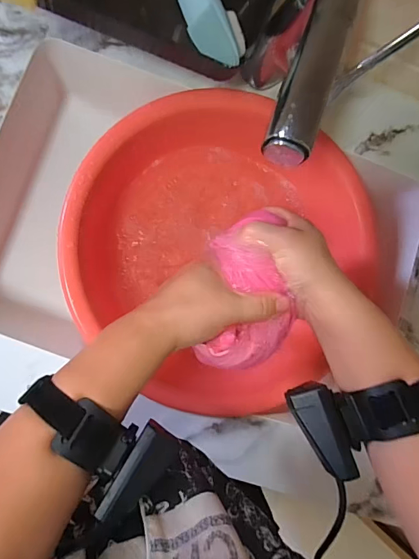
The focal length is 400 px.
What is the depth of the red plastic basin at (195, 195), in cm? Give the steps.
Opposite edges: (216, 90), (216, 416)
Physical span: about 40.1 cm
Apparent span = 416 - 90 = 326 px
Distance = focal length * physical span / apparent span = 400 * 40.1 / 326 = 49.2 cm
